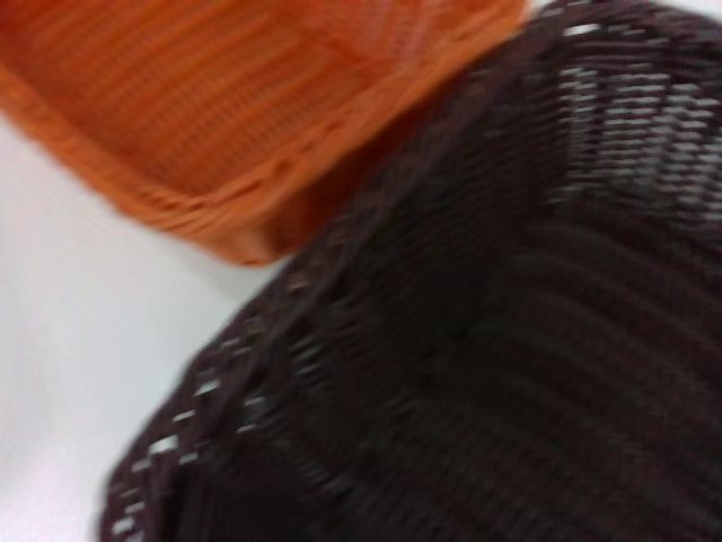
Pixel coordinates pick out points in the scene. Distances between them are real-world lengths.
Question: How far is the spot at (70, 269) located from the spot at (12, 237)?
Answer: 3.8 cm

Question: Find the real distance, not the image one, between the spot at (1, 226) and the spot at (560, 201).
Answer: 29.6 cm

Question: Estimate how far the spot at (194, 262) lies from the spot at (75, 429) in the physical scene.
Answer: 9.8 cm

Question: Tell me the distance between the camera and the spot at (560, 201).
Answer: 36.2 cm

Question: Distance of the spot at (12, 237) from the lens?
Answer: 36.2 cm

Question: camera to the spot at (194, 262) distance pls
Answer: 35.8 cm

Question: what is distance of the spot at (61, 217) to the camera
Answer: 37.0 cm

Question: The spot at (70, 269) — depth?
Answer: 35.6 cm

